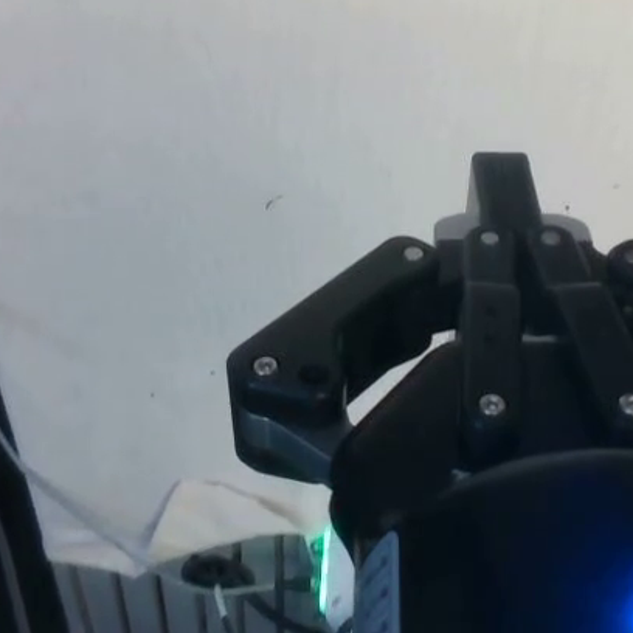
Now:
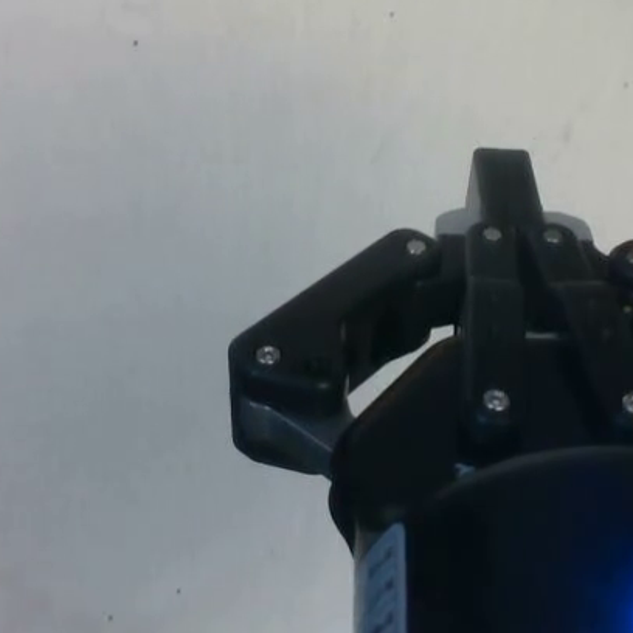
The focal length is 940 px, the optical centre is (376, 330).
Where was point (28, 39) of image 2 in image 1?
out of view
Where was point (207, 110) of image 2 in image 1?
out of view
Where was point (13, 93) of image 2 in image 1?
out of view
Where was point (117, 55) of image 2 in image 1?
out of view
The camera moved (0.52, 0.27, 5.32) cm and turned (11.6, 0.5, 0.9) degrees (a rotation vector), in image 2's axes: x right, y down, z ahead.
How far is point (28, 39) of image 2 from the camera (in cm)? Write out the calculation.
In image 1: out of view, so can't triangulate
Depth ≈ 47.8 cm
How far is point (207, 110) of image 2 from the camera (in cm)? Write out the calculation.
In image 1: out of view, so can't triangulate
Depth ≈ 49.3 cm
